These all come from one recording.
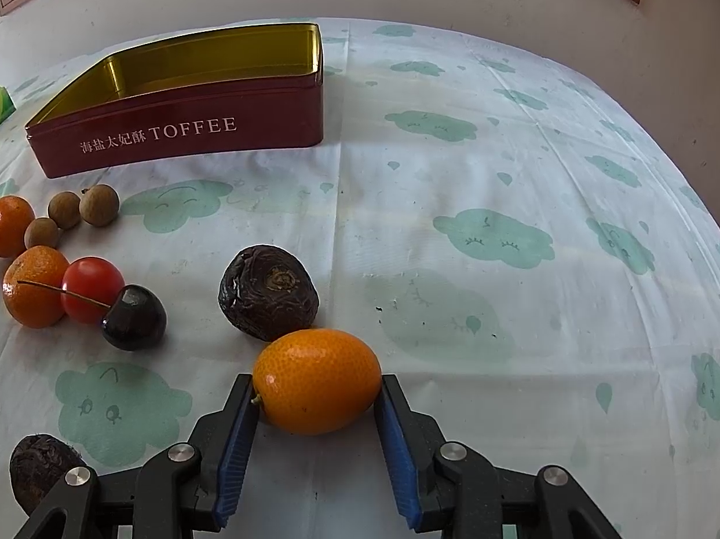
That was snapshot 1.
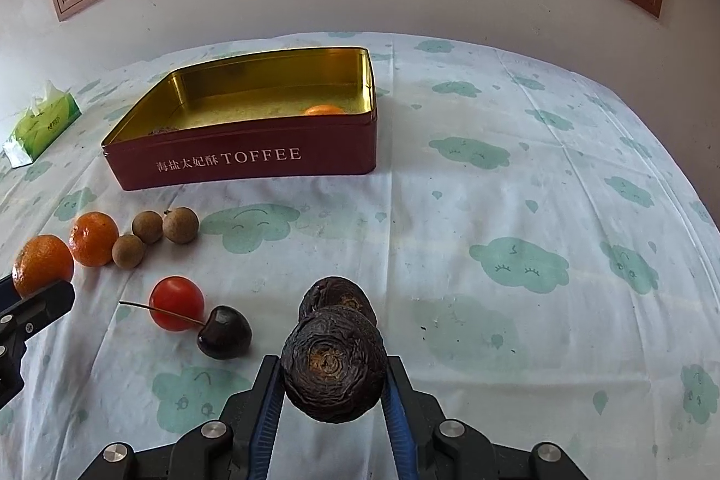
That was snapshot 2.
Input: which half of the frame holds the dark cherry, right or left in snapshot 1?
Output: Left
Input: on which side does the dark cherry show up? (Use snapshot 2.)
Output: Left
